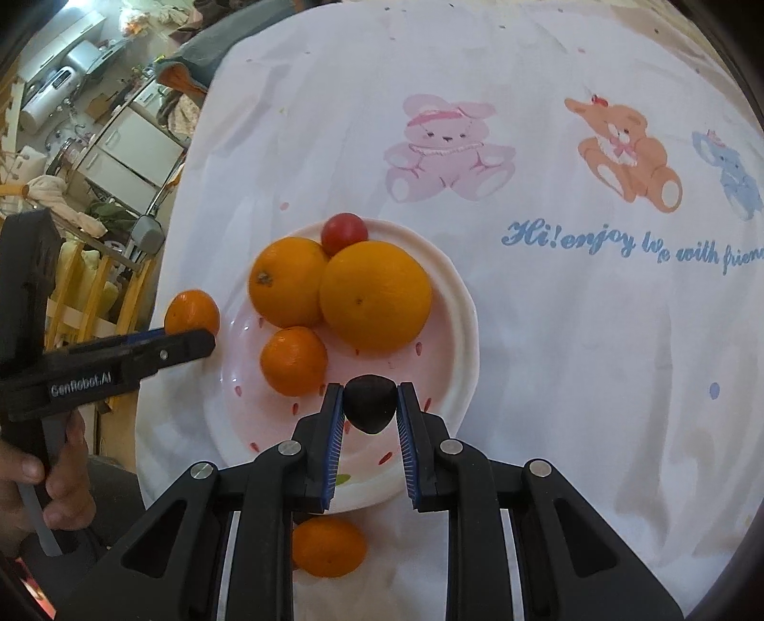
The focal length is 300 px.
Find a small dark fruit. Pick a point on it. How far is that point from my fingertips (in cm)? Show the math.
Where the fingertips would meet: at (372, 399), depth ≈ 12.9 cm
Small dark fruit: at (370, 402), depth ≈ 10.9 cm
Ahead = object depth − fingertip depth = 10.9 − 12.9 = -2.0 cm
Right of the fingertips ≈ -0.1 cm
Down from the fingertips ≈ -0.4 cm
Distance = √(ahead² + right² + down²) = √((-2.0)² + (-0.1)² + (-0.4)²) = 2.0 cm
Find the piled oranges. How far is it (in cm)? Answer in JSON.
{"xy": [375, 294], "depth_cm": 14.6}
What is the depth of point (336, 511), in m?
0.131
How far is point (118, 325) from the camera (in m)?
1.078
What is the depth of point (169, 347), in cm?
14.1
